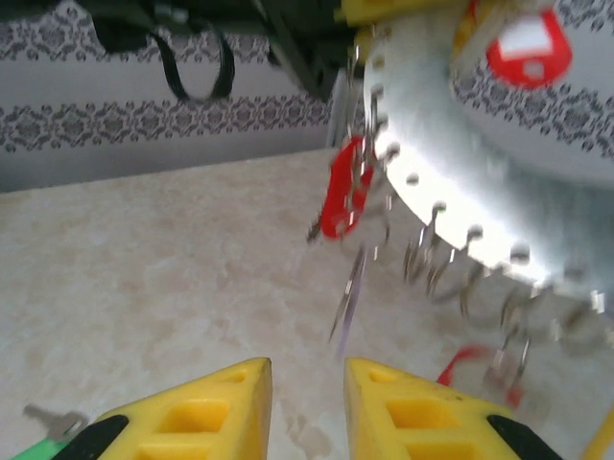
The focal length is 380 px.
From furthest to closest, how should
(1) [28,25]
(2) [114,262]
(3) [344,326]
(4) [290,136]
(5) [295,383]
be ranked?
(4) [290,136]
(1) [28,25]
(2) [114,262]
(3) [344,326]
(5) [295,383]

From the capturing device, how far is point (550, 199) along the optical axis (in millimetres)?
89

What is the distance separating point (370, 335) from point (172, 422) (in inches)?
14.19

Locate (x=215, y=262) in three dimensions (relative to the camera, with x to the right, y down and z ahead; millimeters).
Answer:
(-116, 35, 477)

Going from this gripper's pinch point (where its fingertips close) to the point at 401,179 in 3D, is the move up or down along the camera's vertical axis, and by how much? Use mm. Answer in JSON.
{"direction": "up", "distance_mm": 51}

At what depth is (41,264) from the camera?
17.08 inches

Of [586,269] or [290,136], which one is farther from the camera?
[290,136]

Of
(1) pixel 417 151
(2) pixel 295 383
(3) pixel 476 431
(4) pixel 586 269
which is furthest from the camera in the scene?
(2) pixel 295 383

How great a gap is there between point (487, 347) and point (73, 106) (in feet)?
2.216

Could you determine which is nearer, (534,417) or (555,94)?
(534,417)

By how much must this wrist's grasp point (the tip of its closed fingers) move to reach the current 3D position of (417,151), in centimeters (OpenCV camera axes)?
(3.1, -5.9, 1.3)

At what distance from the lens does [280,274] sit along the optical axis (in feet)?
1.553

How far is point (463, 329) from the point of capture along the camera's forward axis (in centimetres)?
43.4

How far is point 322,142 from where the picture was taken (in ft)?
2.958

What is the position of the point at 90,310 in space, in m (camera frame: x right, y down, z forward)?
(-0.224, 0.080, 0.387)

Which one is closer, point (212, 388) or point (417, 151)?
point (212, 388)

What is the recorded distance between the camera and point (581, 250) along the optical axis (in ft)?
0.275

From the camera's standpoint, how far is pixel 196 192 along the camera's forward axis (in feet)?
2.011

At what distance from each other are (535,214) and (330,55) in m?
0.098

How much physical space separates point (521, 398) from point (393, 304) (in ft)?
0.517

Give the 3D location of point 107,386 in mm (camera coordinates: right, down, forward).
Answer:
(-172, 132, 323)

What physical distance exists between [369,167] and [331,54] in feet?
0.184

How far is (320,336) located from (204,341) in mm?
119

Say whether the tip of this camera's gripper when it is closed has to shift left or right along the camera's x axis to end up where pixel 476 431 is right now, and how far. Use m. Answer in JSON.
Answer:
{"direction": "right", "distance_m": 0.026}

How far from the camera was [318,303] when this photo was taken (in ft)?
1.443

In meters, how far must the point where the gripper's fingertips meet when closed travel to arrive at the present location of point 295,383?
0.277

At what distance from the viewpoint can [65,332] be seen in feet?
1.189
